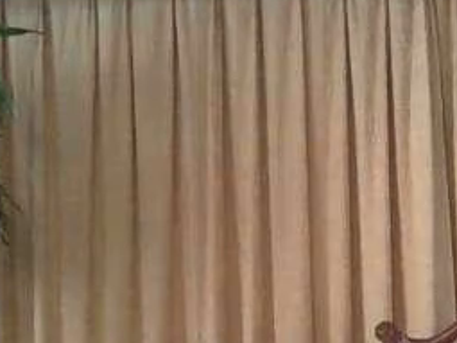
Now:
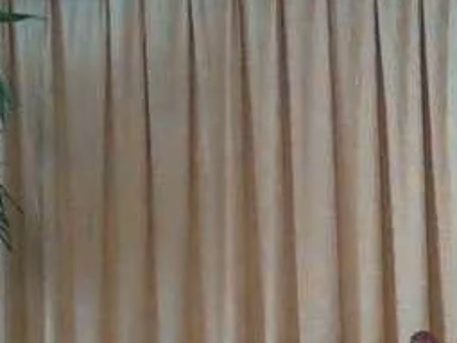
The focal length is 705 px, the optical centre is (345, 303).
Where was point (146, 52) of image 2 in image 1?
[132, 62]
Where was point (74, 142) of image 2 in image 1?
[64, 144]
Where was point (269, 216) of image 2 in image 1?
[247, 216]
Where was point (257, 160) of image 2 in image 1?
[236, 164]
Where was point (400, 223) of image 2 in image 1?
[367, 224]
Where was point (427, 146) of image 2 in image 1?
[392, 154]
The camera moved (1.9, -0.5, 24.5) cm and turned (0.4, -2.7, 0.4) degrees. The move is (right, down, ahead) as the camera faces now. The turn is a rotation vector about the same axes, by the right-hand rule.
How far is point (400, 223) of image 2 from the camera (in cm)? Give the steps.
Same point in image 1: (367, 224)
Lens distortion: small
Without the rotation = (367, 224) rotated by (-0.4, 2.7, -0.4) degrees = (400, 229)
Disparity in y = 229 − 223 = 6 px, too small to triangulate
Depth by eye ≈ 242.6 cm
